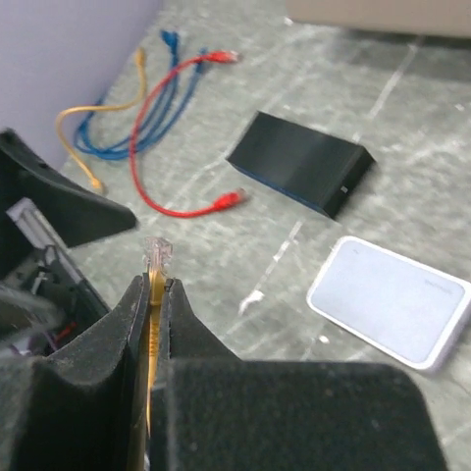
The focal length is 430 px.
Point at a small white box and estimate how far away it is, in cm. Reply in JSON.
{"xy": [400, 303], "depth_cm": 30.9}
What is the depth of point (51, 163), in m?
0.799
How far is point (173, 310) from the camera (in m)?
0.106
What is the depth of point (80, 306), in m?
0.581
